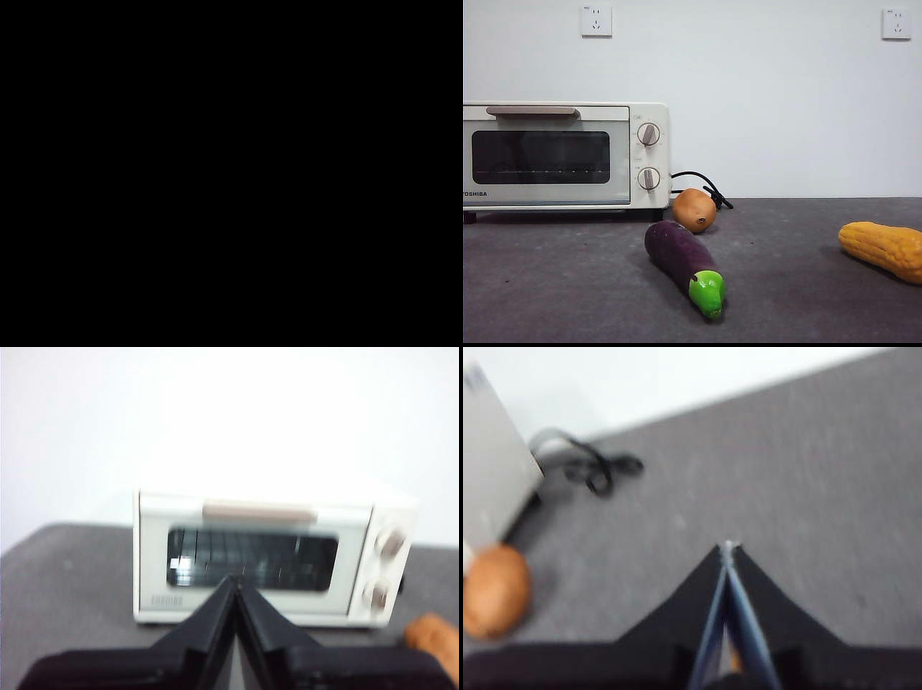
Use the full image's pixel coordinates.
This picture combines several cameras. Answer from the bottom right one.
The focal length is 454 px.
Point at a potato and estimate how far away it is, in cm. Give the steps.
Position in the image: (494, 591)
Edge pixels: (495, 545), (495, 639)
Apparent size = 639 - 545 = 94 px
Actual size ~ 8.7 cm
Depth = focal length * actual size / apparent size = 454 * 8.7 / 94 = 42.0 cm
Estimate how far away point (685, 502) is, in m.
0.525
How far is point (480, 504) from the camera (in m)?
0.504
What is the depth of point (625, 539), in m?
0.498
